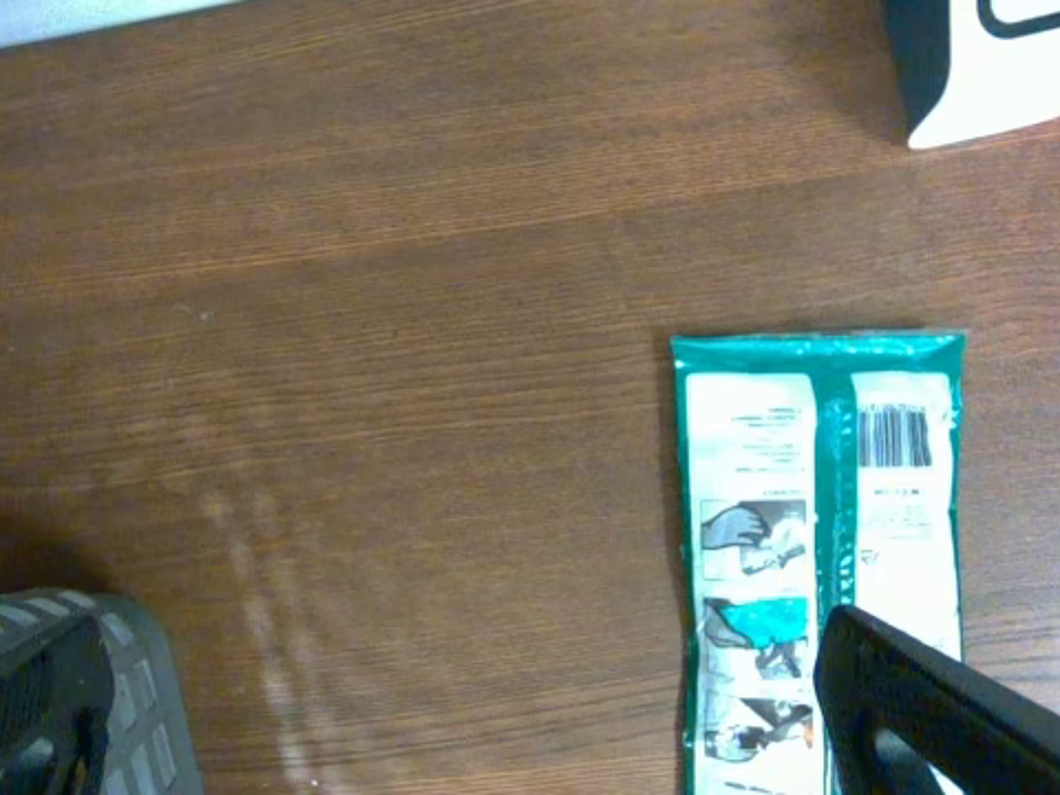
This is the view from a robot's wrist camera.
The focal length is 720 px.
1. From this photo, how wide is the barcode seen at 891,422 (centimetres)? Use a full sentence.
The barcode seen at 891,422 is approximately 3.2 cm in width.
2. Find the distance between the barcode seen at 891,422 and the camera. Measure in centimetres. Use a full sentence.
Looking through the camera, the barcode seen at 891,422 is about 34.7 cm away.
